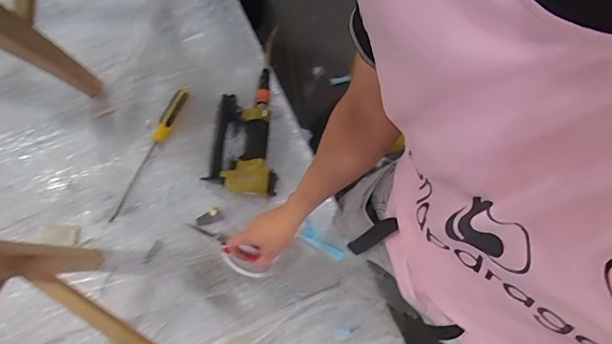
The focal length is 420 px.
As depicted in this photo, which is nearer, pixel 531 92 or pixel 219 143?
pixel 531 92

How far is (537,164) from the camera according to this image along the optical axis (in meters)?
0.203

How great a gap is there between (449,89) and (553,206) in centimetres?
8.1

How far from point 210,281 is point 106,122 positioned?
1.273 ft

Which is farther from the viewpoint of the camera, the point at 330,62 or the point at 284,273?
the point at 330,62

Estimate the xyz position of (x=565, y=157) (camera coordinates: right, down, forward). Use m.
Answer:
(0.116, -0.007, 0.189)

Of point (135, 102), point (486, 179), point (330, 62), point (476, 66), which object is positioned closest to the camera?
point (476, 66)

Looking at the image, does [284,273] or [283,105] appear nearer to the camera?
[284,273]

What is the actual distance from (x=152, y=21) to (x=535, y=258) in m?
0.875

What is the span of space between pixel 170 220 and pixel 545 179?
703 mm

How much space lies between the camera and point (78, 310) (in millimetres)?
516

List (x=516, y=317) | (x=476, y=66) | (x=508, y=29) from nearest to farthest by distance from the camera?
(x=508, y=29), (x=476, y=66), (x=516, y=317)

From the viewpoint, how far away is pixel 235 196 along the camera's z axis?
2.619 ft

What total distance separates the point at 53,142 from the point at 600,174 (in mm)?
901

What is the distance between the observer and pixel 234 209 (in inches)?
31.25

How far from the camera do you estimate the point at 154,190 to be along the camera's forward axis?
80.2cm

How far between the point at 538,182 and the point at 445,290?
26.6cm

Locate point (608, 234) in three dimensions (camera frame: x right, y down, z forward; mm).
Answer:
(133, 27, 184)

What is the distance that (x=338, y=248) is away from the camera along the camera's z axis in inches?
31.23

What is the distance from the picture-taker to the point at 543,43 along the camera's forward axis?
17.7cm

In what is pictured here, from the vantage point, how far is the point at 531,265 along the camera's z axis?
0.819 feet

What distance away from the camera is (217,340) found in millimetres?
741

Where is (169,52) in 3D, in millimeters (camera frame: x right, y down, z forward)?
(-284, -249, 865)
